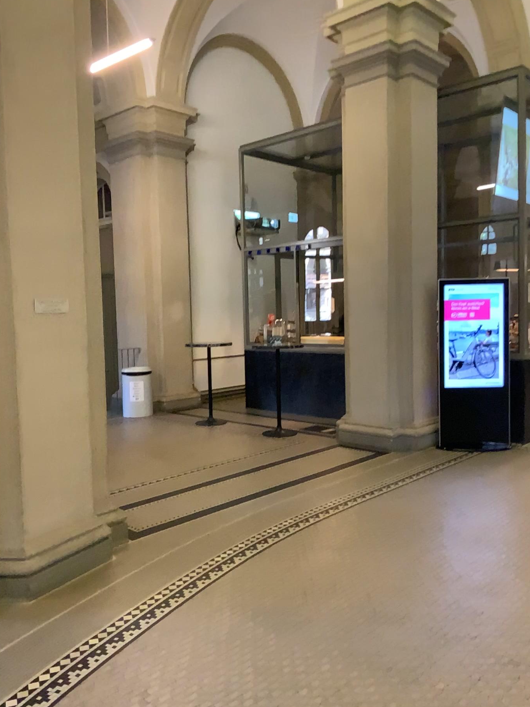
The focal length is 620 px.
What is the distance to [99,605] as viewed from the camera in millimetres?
3257

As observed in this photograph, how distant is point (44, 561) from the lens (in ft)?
11.3

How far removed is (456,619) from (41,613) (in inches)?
81.4

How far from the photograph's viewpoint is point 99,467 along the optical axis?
13.0 feet

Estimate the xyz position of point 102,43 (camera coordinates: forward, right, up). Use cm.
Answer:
(404, -106, 203)

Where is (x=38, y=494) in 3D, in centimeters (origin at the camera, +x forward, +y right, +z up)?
(354, -128, -79)

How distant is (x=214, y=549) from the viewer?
398cm

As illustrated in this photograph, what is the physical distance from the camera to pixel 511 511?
457 cm

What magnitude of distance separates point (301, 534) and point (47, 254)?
7.94 feet

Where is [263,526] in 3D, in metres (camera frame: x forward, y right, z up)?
(4.40, -0.01, -1.21)

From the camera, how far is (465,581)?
3437mm

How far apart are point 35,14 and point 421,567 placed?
3.83 m

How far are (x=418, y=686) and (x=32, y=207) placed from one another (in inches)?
120

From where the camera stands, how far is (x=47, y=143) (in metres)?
3.54

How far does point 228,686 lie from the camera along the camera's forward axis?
2.53 metres

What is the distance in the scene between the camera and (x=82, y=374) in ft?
12.2

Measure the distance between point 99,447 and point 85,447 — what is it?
129mm

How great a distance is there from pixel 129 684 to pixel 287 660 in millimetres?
667
